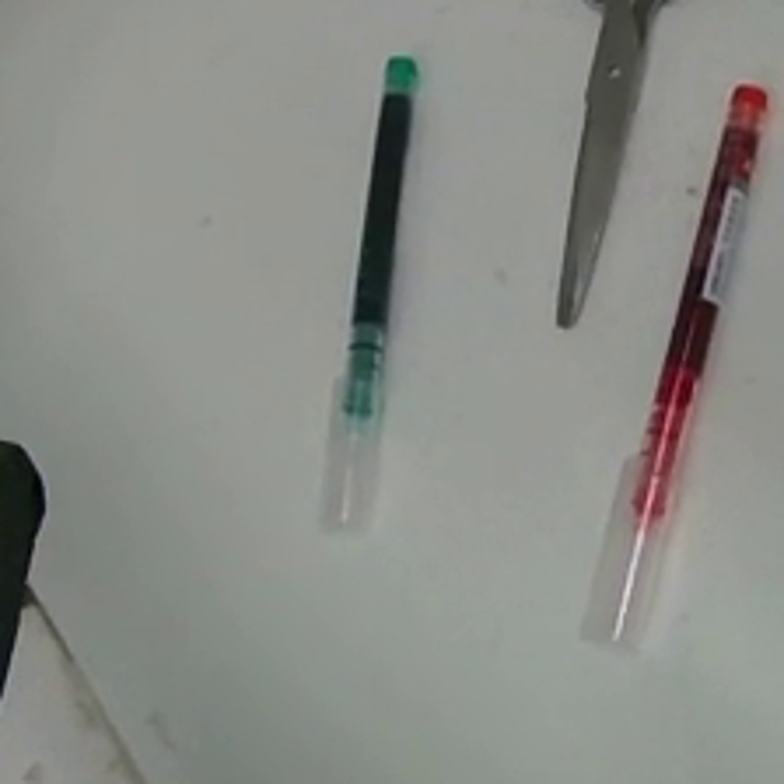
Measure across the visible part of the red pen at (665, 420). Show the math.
Real span ≈ 14.0 cm
Endpoints: (610, 642), (749, 85)
Span in the image = √((749 − 610)² + (642 − 85)²) = 574 px
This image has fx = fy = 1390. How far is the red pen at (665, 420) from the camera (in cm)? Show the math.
Distance = focal length × real span ÷ span in the image = 1390 × 14.0 ÷ 574 = 33.9 cm
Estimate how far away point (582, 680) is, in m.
0.319
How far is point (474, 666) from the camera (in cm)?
33.5
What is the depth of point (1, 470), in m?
0.140
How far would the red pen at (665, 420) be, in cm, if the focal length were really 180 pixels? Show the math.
Distance = focal length × real span ÷ span in the image = 180 × 14.0 ÷ 574 = 4.4 cm
